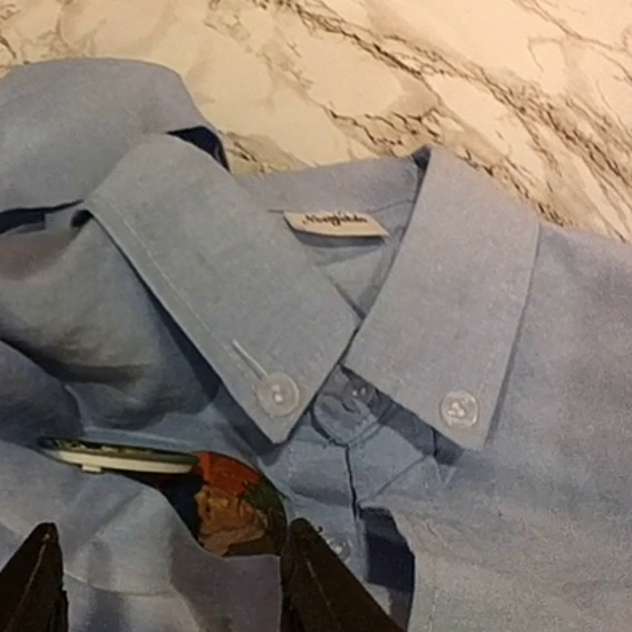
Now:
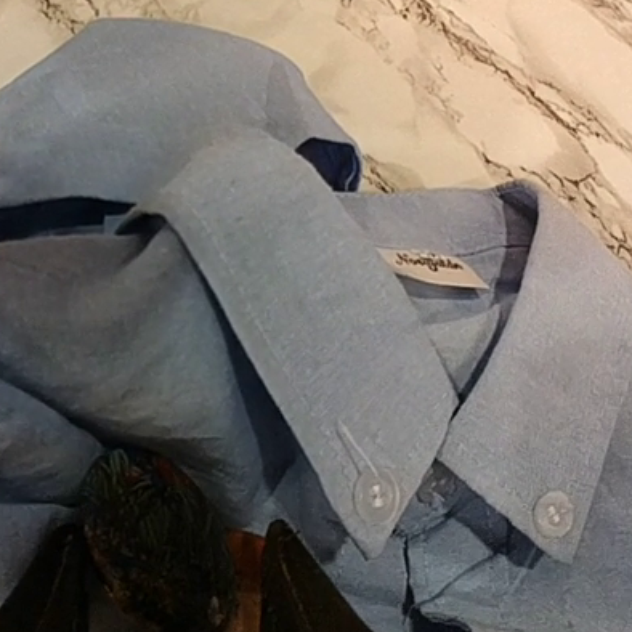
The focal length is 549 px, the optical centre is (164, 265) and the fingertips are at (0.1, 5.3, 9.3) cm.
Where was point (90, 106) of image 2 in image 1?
[16, 138]
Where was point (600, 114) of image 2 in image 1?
[445, 53]
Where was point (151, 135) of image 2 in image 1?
[64, 153]
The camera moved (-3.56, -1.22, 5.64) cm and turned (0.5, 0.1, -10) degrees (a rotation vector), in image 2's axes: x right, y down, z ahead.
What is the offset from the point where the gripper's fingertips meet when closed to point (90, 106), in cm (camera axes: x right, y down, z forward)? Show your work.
In image 1: (16, 138)
Lens distortion: too large to triangulate
Depth ~ 21.1 cm
Right of the camera ~ -2.9 cm
Down from the camera ~ -6.3 cm
Offset = (right, down, depth) - fingertips = (-2.9, -6.3, 21.1) - (0.1, 5.3, 9.3) = (-3.0, -11.6, 11.8) cm
Between the fingers? no
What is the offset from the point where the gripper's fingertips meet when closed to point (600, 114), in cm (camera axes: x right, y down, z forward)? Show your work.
In image 1: (445, 53)
Lens distortion: too large to triangulate
Depth ~ 18.5 cm
Right of the camera ~ 19.5 cm
Down from the camera ~ -6.8 cm
Offset = (right, down, depth) - fingertips = (19.5, -6.8, 18.5) - (0.1, 5.3, 9.3) = (19.4, -12.1, 9.2) cm
Between the fingers? no
